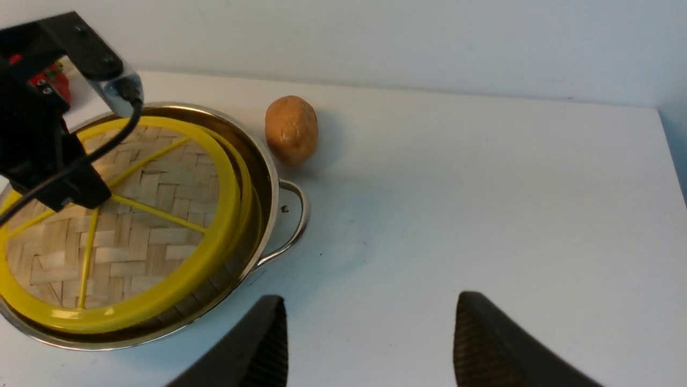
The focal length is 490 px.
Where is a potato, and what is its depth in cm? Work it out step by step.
Position in the image: (290, 116)
Edges: (291, 95), (291, 165)
Size in the image = 165 - 95 = 70 px
Actual size ≈ 8.2 cm
Distance from the camera = focal length × actual size / size in the image = 490 × 8.2 / 70 = 57.4 cm
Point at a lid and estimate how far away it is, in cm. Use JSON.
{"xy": [101, 266], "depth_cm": 40.9}
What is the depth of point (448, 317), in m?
0.48
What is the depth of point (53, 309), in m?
0.39
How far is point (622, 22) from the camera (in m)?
0.53
